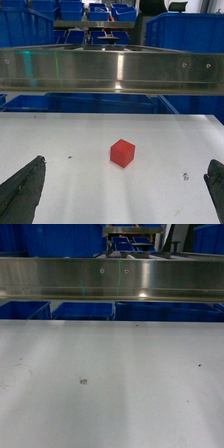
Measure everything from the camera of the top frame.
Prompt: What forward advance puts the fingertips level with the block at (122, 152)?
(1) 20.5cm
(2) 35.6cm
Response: (1) 20.5cm

